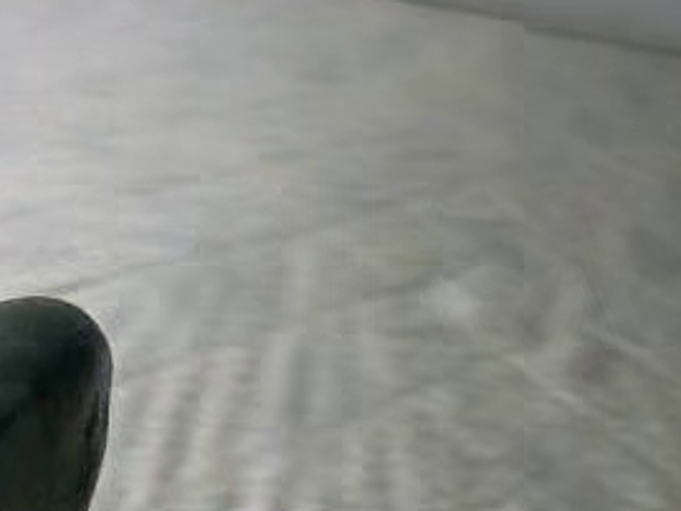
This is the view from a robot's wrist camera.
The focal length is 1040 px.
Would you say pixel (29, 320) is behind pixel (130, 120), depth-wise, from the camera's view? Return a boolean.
False

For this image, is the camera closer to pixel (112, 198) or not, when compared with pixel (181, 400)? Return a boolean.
False

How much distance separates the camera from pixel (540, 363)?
70.8cm

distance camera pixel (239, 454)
57.7cm

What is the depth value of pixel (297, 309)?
70.4cm

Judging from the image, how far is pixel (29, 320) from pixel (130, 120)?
81.6cm

